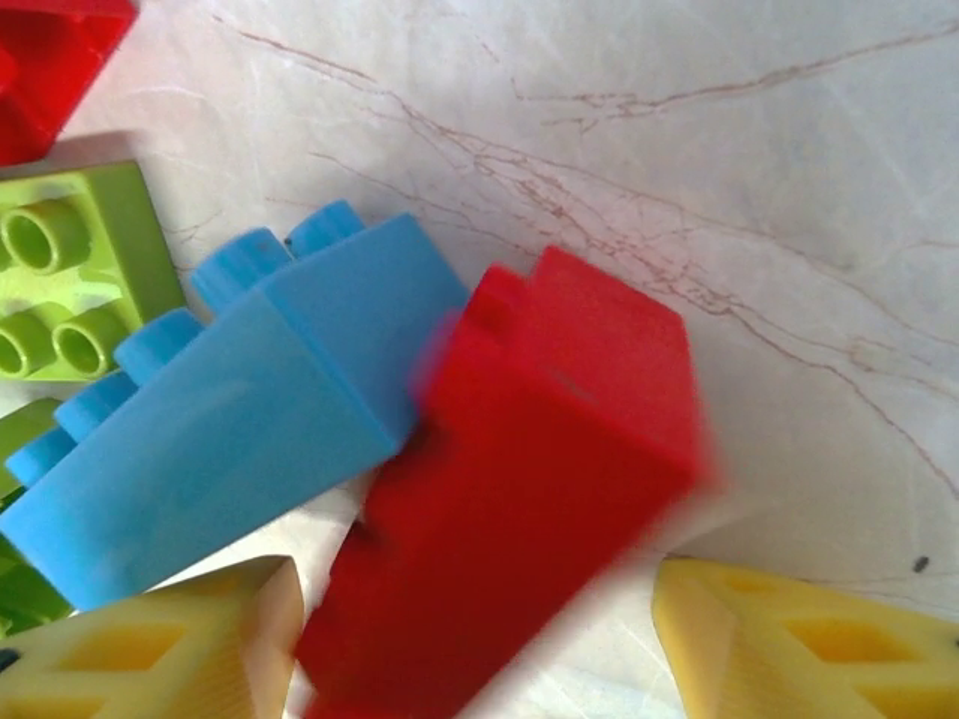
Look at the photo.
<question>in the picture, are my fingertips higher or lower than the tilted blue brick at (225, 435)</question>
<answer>Lower</answer>
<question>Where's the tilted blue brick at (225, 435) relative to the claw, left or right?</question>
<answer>Left</answer>
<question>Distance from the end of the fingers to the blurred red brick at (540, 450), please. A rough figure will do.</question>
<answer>52 mm</answer>
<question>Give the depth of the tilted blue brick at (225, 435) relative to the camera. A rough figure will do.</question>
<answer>58 mm</answer>
